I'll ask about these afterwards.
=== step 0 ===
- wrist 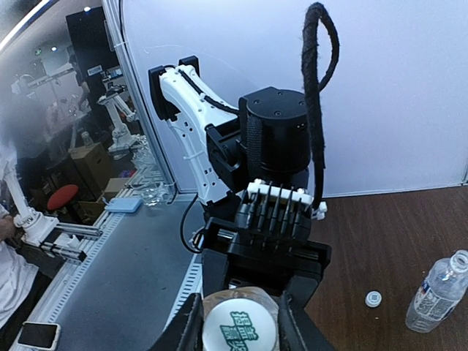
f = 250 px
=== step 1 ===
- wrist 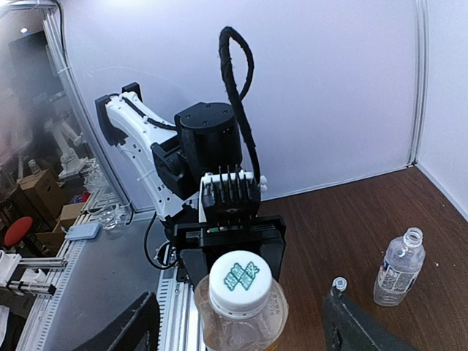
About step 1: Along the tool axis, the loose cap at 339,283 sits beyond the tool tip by 0.260 m.
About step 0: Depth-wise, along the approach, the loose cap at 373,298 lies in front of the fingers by 0.193 m.
